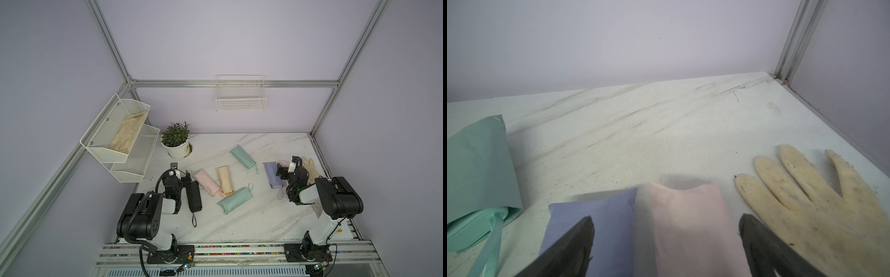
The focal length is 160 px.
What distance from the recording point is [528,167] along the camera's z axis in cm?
21.9

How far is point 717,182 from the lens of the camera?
186 mm

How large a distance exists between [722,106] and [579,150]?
25.9cm

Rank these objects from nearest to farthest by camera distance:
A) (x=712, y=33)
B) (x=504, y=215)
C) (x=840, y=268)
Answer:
(x=840, y=268) < (x=504, y=215) < (x=712, y=33)

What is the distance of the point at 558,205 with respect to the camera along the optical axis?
0.174 m

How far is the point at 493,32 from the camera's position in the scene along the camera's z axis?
1.080 feet

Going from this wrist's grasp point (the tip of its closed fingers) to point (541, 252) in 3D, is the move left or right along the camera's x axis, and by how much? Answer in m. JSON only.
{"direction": "left", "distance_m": 0.117}

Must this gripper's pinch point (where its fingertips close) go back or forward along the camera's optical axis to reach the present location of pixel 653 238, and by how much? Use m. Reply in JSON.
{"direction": "forward", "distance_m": 0.054}

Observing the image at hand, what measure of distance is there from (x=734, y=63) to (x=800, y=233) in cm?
35.8

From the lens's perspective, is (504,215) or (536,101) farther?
(536,101)

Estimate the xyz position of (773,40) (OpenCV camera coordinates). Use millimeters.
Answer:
(248, -208, 358)

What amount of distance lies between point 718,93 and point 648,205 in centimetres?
25.8

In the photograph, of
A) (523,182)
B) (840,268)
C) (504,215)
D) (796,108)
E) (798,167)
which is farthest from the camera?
(796,108)

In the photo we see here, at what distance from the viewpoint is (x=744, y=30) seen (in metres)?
0.345

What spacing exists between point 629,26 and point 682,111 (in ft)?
0.695

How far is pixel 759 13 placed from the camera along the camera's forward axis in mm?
326

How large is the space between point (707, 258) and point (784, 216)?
0.273ft

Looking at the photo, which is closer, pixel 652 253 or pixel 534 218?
pixel 652 253

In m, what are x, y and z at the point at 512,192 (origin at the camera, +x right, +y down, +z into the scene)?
(-0.167, 0.056, 0.168)

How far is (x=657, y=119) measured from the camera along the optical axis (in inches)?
10.94

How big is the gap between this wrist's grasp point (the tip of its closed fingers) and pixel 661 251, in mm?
65

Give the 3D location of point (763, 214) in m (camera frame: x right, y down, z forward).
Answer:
(0.096, 0.072, 0.153)

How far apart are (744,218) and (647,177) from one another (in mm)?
126

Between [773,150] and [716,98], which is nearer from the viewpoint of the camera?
[773,150]

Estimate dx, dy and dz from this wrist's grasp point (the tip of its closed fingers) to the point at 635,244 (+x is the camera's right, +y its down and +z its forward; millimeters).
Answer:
(-30, 44, 52)

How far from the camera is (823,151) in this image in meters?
0.208

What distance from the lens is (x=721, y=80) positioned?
36.8cm
